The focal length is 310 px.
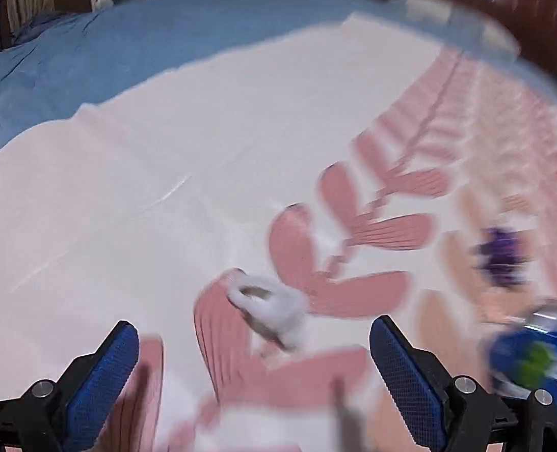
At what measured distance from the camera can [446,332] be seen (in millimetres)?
173

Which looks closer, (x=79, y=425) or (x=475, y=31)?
(x=79, y=425)

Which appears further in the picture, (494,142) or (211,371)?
(494,142)

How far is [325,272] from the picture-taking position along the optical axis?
0.20m

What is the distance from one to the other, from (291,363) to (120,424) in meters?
0.09

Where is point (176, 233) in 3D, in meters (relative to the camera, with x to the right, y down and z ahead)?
(-0.068, 0.005, 0.201)

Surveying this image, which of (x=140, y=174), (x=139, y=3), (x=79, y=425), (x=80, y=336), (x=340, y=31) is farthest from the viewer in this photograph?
(x=139, y=3)

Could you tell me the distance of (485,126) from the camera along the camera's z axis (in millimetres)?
396

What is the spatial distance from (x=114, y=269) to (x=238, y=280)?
7.7 centimetres

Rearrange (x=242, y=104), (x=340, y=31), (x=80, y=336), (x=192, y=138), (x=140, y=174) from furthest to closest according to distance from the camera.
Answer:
(x=340, y=31), (x=242, y=104), (x=192, y=138), (x=140, y=174), (x=80, y=336)

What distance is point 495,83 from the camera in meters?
0.55

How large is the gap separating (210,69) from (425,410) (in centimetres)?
44.9

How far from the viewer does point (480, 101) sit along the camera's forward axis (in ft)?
1.54

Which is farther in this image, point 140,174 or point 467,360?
point 140,174

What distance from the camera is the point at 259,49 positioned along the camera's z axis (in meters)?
0.48

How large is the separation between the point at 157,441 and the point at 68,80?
1.730ft

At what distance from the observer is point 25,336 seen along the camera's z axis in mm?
121

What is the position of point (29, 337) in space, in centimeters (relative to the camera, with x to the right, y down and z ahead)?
(-13.3, 5.9, 12.1)

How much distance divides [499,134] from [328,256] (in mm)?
401

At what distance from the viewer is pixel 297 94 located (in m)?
0.36

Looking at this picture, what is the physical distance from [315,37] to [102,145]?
19.68 inches

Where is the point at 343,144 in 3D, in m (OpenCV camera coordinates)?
(0.064, -0.080, 0.296)

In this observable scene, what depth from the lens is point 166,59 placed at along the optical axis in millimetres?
433
